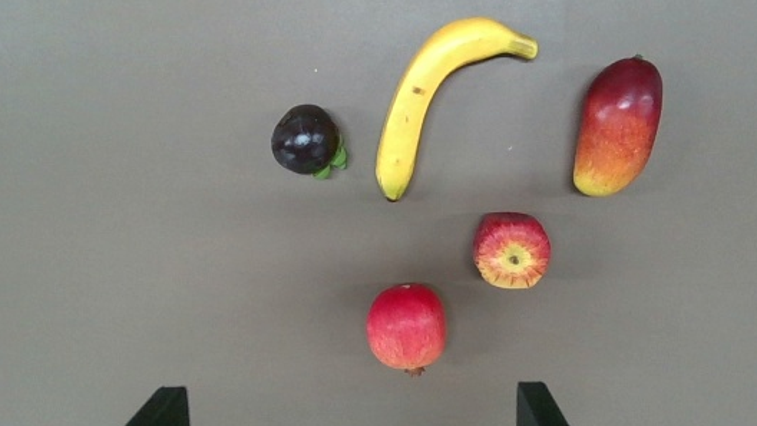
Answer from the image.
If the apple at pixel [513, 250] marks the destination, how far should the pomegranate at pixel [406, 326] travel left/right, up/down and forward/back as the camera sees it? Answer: 9.0 centimeters right / 7.1 centimeters up / 2.6 centimeters back
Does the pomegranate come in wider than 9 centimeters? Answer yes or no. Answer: no
